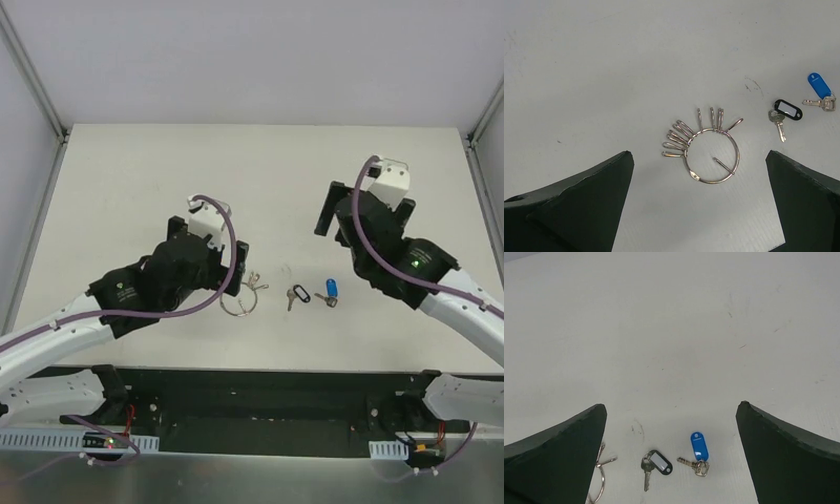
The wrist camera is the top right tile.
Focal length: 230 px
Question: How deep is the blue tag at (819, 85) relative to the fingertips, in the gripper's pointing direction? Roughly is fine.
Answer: 21 cm.

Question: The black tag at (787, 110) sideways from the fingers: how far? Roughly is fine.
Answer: 13 cm right.

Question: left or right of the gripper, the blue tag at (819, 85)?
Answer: Right.

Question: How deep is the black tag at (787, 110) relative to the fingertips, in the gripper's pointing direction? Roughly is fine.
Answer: 17 cm.

